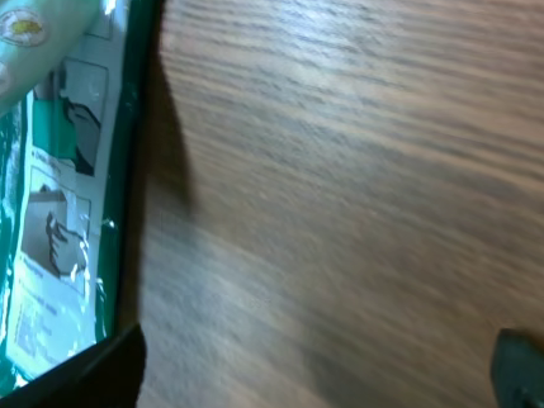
**How far laterally do the gripper fingers have to travel to be aligned with the package located at (27,245)? Give it in mm.**
left 124

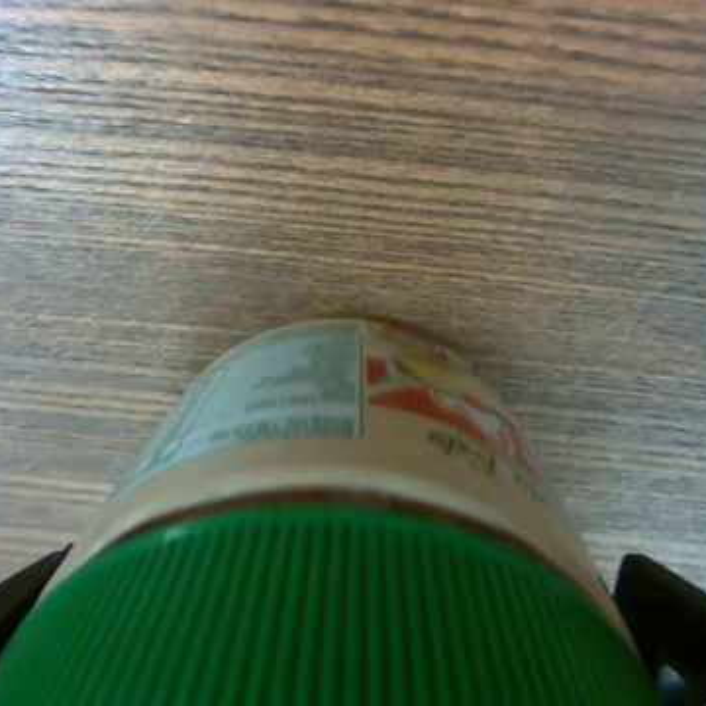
**How far laterally do the gripper fingers have to travel to be aligned with the green lid? Give it in mm.**
left 2

